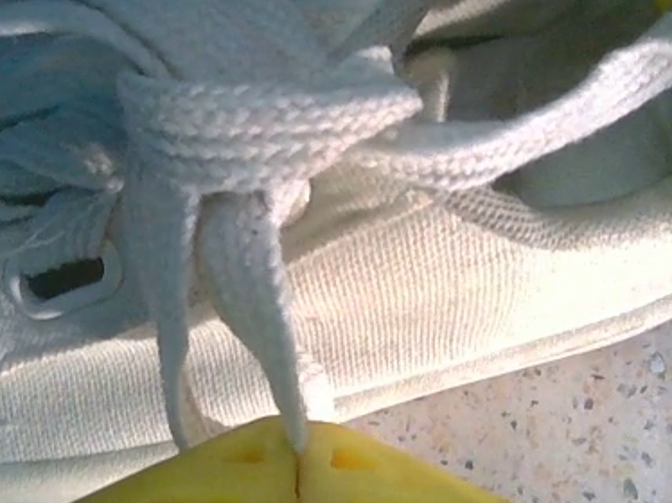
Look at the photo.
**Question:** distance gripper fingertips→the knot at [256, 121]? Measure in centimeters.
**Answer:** 4.8 cm

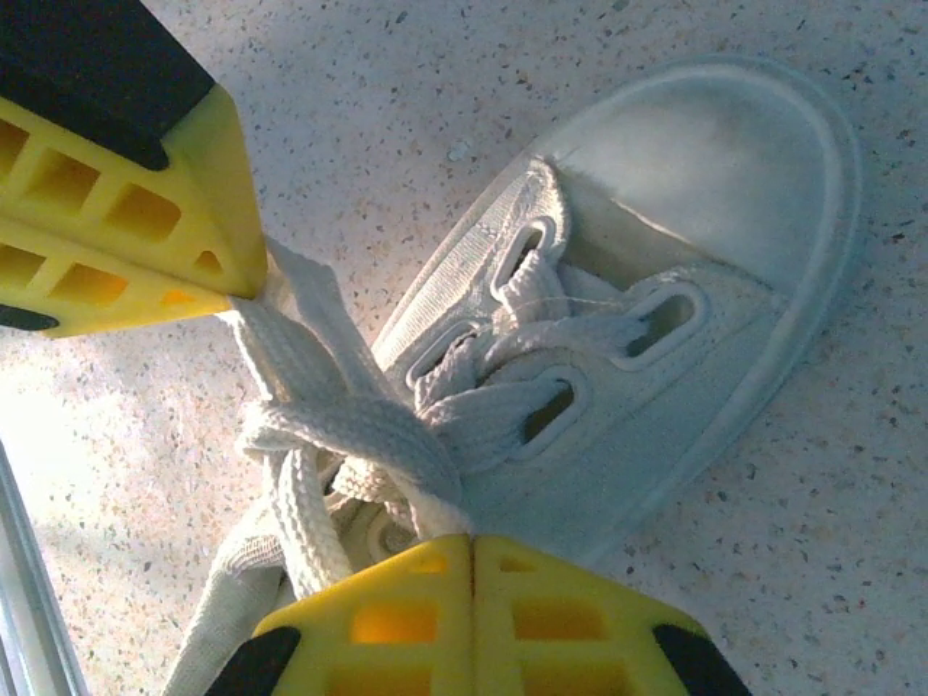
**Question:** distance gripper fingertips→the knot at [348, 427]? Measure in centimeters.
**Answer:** 3.1 cm

